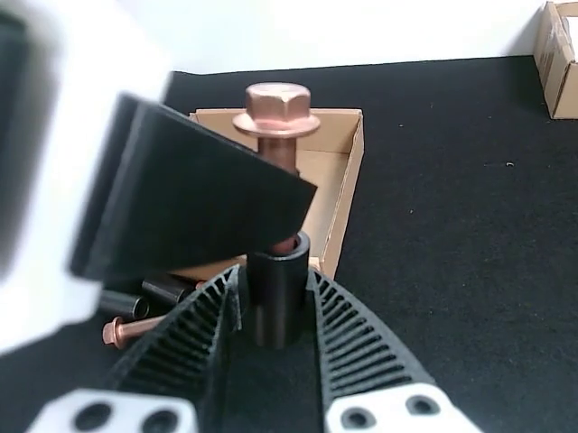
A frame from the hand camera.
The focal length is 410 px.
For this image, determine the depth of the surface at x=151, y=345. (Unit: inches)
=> About 3.6 inches
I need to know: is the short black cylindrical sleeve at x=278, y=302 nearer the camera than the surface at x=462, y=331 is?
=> Yes
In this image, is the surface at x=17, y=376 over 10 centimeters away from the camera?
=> Yes
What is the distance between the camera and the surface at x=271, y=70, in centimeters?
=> About 51.6 centimeters
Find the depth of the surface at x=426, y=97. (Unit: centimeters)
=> About 41.7 centimeters
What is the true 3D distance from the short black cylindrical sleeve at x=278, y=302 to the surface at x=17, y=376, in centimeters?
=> About 25.4 centimeters
